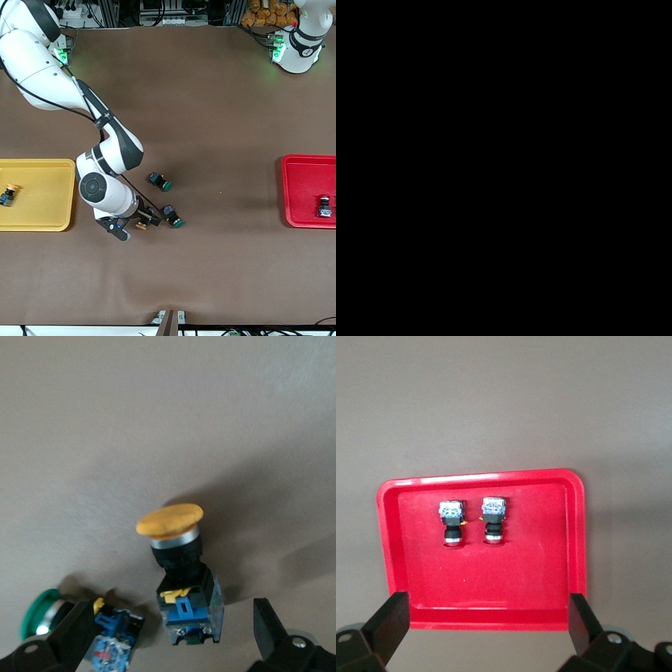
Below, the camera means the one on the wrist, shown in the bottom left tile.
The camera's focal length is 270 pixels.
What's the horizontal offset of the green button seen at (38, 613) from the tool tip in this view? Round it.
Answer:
My estimate is 0.09 m left.
